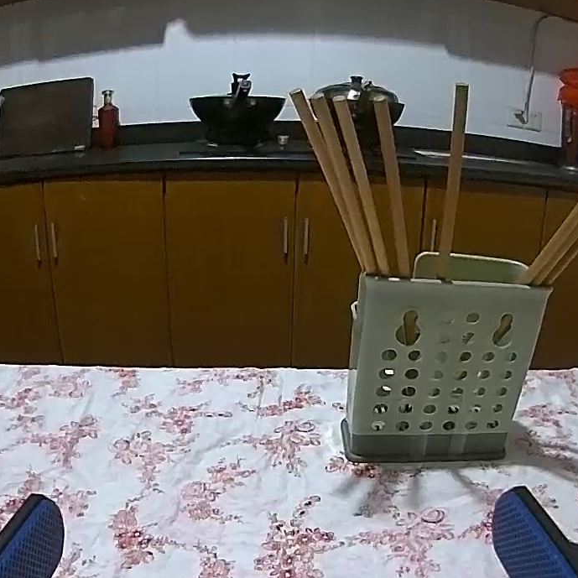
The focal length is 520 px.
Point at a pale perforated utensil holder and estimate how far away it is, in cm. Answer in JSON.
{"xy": [440, 356], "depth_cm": 34.2}
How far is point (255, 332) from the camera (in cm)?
160.7
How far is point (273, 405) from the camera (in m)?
0.446
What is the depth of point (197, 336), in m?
1.607
